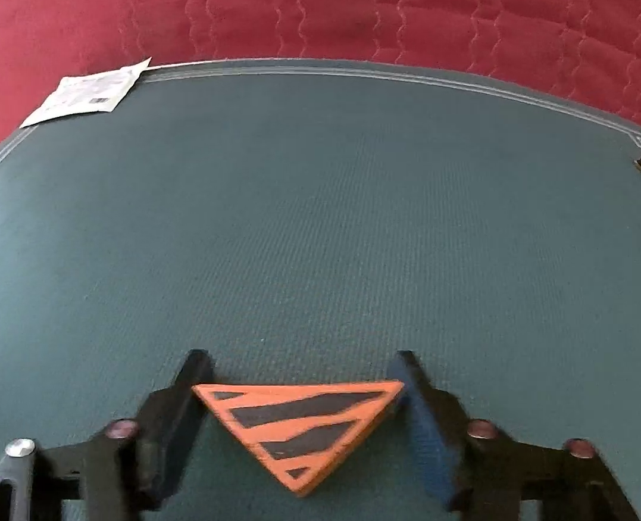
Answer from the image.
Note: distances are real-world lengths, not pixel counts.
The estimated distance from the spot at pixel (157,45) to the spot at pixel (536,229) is 41.4 centimeters.
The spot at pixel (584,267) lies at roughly 15.7 centimeters from the camera.
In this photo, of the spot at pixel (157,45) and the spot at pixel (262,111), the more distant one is the spot at pixel (157,45).
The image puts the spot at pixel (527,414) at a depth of 11.3 centimeters.
